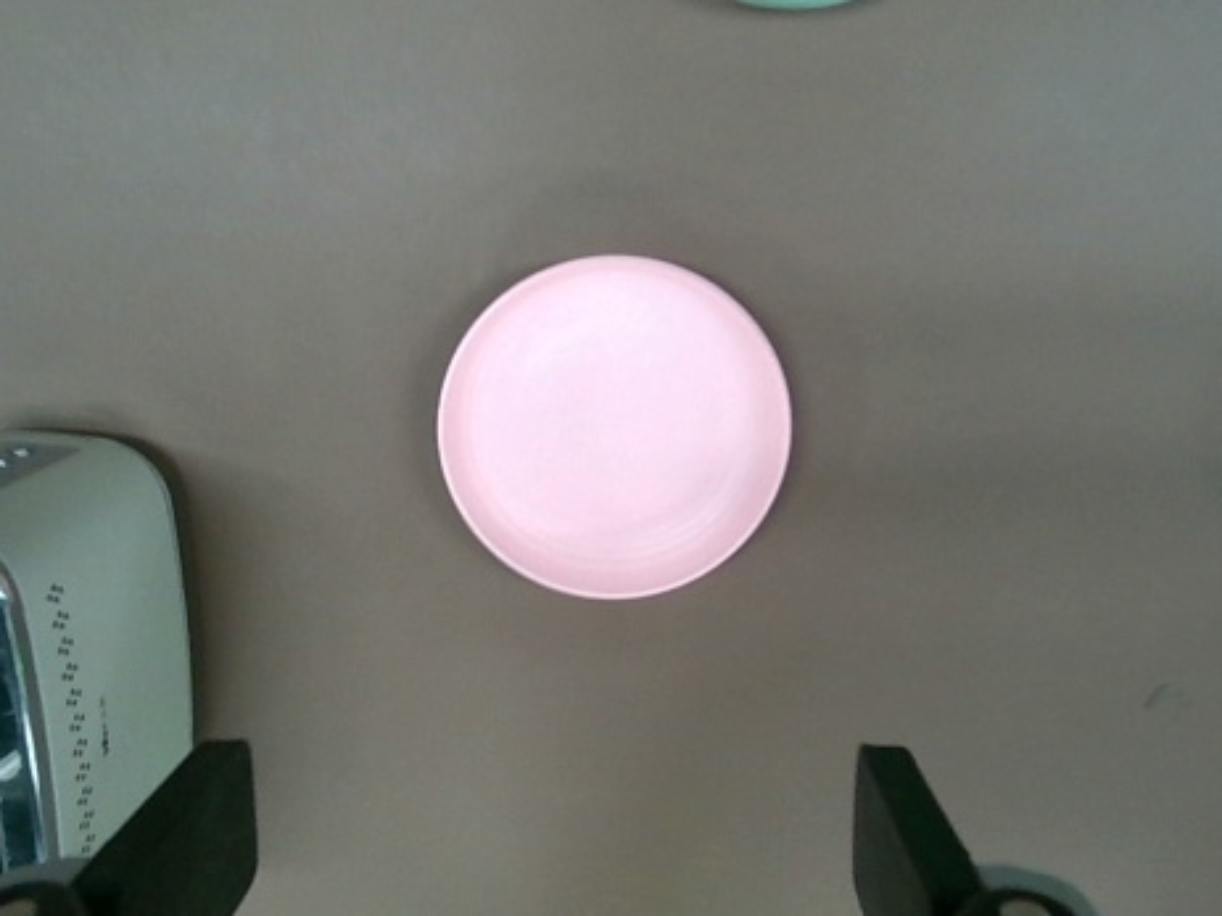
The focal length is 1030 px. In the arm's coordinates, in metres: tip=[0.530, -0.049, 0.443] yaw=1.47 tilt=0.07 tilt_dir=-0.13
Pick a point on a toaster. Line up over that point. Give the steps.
Toaster: pixel (6, 619)
Going straight down, the gripper lands at: (602, 407)
Error right in the image ≈ -0.265 m
Error up in the image ≈ -0.069 m
Image right, in the arm's axes = (cos(yaw), sin(yaw)) = (cos(1.47), sin(1.47)) = (0.101, 0.995)
Image up, in the arm's axes = (-sin(yaw), cos(yaw)) = (-0.995, 0.101)
Move = error right × image right + error up × image up = -0.265 × (0.101, 0.995) + (-0.069) × (-0.995, 0.101) = (0.042, -0.271) m
New position = tip + move = (0.530, -0.049) + (0.042, -0.271) = (0.572, -0.320) m
Distance to move = √(0.042² + (-0.271)²) = 0.274 m
Lined up to begin with (within 0.02 m)? 0.274 ≥ 0.02, so no
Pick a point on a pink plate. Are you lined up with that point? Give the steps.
Pink plate: pixel (616, 426)
Going straight down, the gripper lands at: (602, 407)
Error right in the image ≈ 0.008 m
Error up in the image ≈ -0.011 m
Image right, in the arm's axes = (cos(yaw), sin(yaw)) = (cos(1.47), sin(1.47)) = (0.101, 0.995)
Image up, in the arm's axes = (-sin(yaw), cos(yaw)) = (-0.995, 0.101)
Move = error right × image right + error up × image up = 0.008 × (0.101, 0.995) + (-0.011) × (-0.995, 0.101) = (0.012, 0.007) m
New position = tip + move = (0.530, -0.049) + (0.012, 0.007) = (0.542, -0.042) m
Distance to move = √(0.012² + 0.007²) = 0.014 m
Lined up (within 0.02 m)? 0.014 < 0.02, so yes
